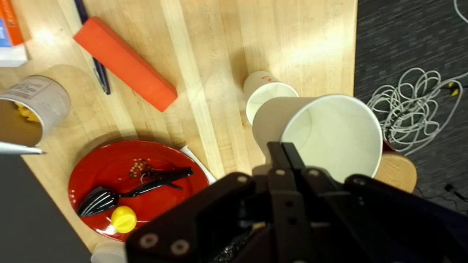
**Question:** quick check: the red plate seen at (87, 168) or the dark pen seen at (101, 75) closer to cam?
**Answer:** the dark pen

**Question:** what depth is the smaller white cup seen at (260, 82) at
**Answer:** about 379mm

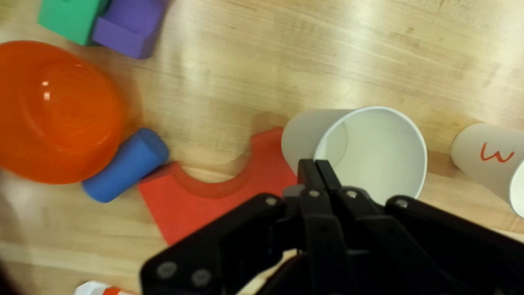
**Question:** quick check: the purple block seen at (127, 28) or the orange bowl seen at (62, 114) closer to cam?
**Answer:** the purple block

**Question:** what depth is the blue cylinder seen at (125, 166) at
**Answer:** about 271mm

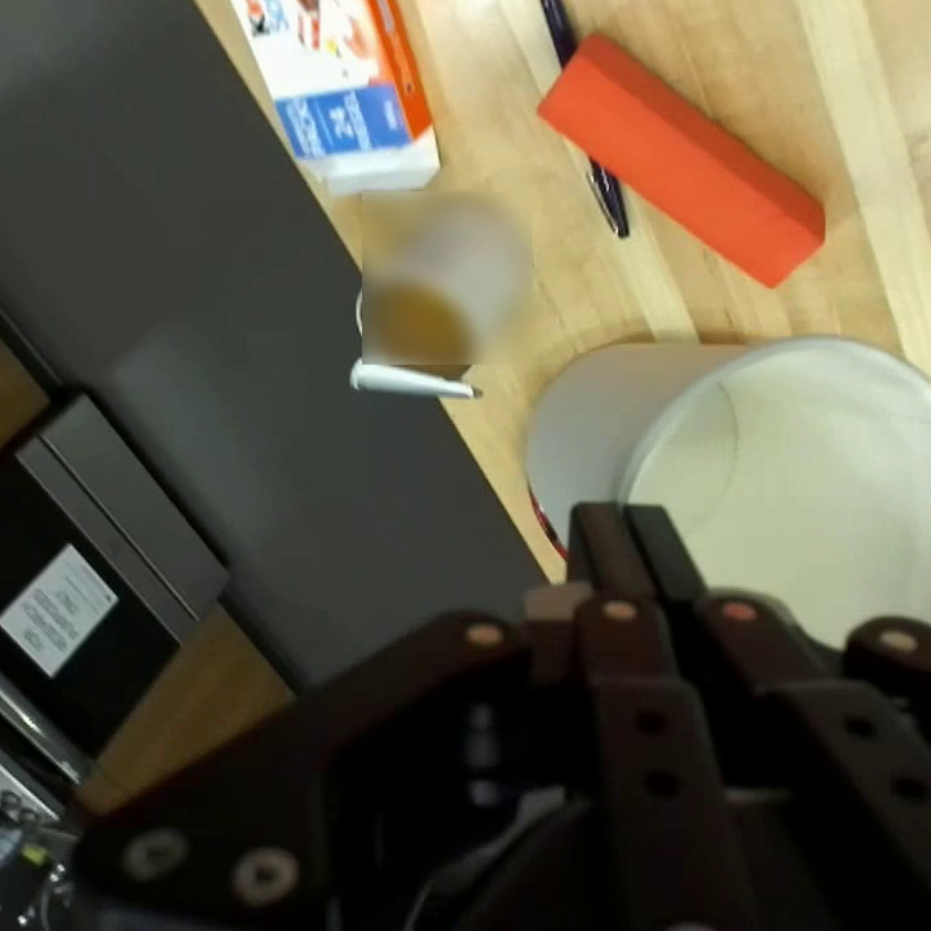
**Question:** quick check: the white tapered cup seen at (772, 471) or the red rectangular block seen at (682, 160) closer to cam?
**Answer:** the white tapered cup

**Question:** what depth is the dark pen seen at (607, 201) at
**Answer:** about 512mm

